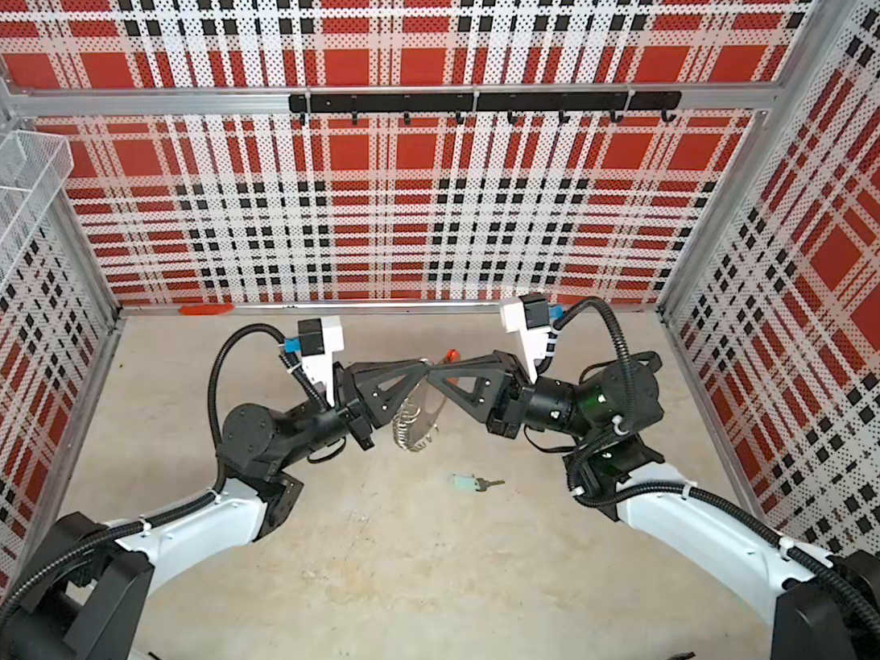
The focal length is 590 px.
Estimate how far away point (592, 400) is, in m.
0.595
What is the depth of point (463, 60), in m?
0.898
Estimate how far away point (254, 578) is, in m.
0.888
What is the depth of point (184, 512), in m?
0.549
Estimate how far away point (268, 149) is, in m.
1.017
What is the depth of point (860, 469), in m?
0.797
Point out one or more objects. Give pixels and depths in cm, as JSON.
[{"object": "black hook rail", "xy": [669, 104], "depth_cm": 90.9}]
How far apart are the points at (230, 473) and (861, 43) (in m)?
1.001
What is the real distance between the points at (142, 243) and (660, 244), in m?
1.027
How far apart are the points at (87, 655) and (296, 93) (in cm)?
79.6
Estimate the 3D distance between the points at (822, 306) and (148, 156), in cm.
109.0
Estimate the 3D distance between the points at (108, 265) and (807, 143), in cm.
124.6
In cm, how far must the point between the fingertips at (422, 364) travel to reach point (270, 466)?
20.0
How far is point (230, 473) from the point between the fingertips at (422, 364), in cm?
24.1
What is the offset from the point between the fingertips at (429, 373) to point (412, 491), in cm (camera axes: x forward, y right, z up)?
31.8, 0.6, -20.0
